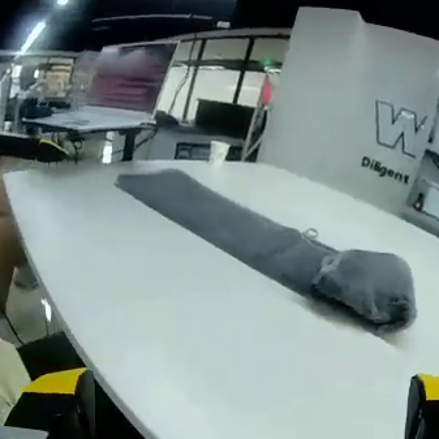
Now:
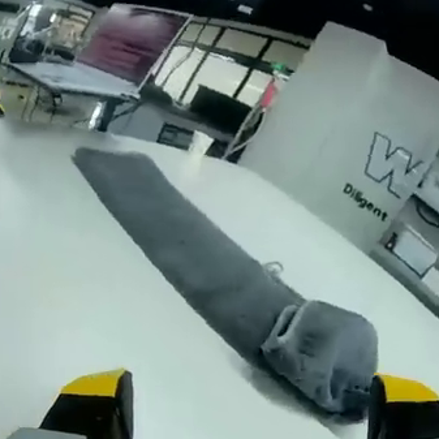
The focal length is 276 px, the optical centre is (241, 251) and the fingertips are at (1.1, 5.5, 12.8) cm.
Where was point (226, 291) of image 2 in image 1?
[274, 253]
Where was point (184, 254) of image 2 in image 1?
[235, 234]
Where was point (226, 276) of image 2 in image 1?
[272, 243]
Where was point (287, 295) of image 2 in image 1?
[325, 250]
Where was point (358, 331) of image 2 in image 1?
[392, 264]
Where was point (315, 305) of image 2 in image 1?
[351, 252]
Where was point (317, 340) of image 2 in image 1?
[356, 270]
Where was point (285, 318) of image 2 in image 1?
[327, 263]
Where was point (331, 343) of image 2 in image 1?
[370, 275]
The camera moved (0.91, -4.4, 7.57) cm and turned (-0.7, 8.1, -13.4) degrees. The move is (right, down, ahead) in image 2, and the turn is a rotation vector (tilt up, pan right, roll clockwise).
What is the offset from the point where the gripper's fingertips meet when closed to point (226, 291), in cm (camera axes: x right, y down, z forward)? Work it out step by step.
In image 1: (274, 253)
Lens distortion: small
With the camera's turn undone = (274, 253) rotated by (0.7, -8.1, 13.4) degrees = (234, 253)
Disparity in y = 253 − 291 = -38 px
Pixels from centre = 253 − 251 = 2 px
Depth = (focal length × move down − pixels from centre × move ahead) ÷ disparity = (276 × (-4.4) − 2 × 7.57) ÷ (-38) = (-1214.4 − 15.14) ÷ (-38) = -1229.54 ÷ (-38) = 32.4 cm
Right of the camera = (x − centre x) × depth ÷ focal length = (226 − 241) × 32.4 ÷ 276 = -1.8 cm
Down from the camera = (y − centre y) × depth ÷ focal length = (291 − 251) × 32.4 ÷ 276 = 4.7 cm
From the fingertips = (right, down, depth) − fingertips = (-1.8, 4.7, 32.4) − (1.1, 5.5, 12.8) = (-2.9, -0.8, 19.6) cm
Between the fingers? no
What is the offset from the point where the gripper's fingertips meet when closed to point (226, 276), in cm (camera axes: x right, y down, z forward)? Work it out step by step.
In image 1: (272, 243)
Lens distortion: small
With the camera's turn undone = (272, 243) rotated by (0.7, -8.1, 13.4) degrees = (235, 243)
Disparity in y = 243 − 276 = -33 px
Pixels from centre = 243 − 251 = -8 px
Depth = (focal length × move down − pixels from centre × move ahead) ÷ disparity = (276 × (-4.4) − (-8) × 7.57) ÷ (-33) = (-1214.4 − (-60.56)) ÷ (-33) = -1153.84 ÷ (-33) = 35.0 cm
Right of the camera = (x − centre x) × depth ÷ focal length = (226 − 241) × 35.0 ÷ 276 = -1.9 cm
Down from the camera = (y − centre y) × depth ÷ focal length = (276 − 251) × 35.0 ÷ 276 = 3.2 cm
From the fingertips = (right, down, depth) − fingertips = (-1.9, 3.2, 35.0) − (1.1, 5.5, 12.8) = (-3.0, -2.3, 22.2) cm
Between the fingers? no
